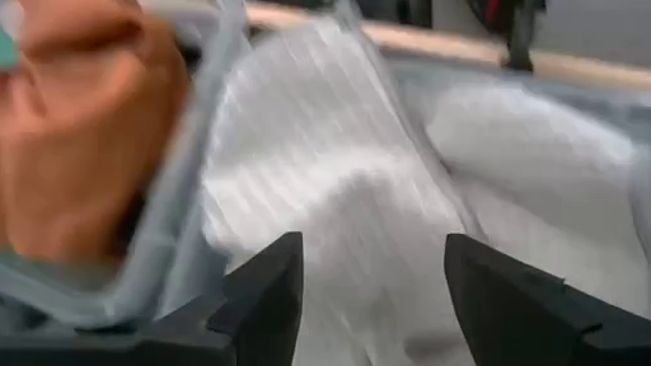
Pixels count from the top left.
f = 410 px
> The surface at column 87, row 88 and the surface at column 85, row 351: which of them is farther from the lens?
surface at column 87, row 88
> Could you figure out which of the surface at column 249, row 280 and the surface at column 46, row 298 is farther away?
surface at column 46, row 298
> Say whether the surface at column 59, row 20 is located less than 10 centimetres from the camera that shot this.
No
> How far does the surface at column 87, row 88 sit from the surface at column 249, row 280 in centimeters? Round it. Leave out the unit.
16
> Estimate how far from the lens the surface at column 220, row 334 is. (in centimeters) Round it. Leave out the unit.
6
> What distance is the surface at column 185, row 315 from the camera at in centimeters? Round it. Leave out the unit.
7
> Based on this photo, what's the distance between the surface at column 46, row 298 and the surface at column 185, row 315 in centimeters? Round it. Leave out the unit.
15
> The surface at column 59, row 20 to the surface at column 220, row 334, how far in centimeters? Round it. Leave out the unit.
20
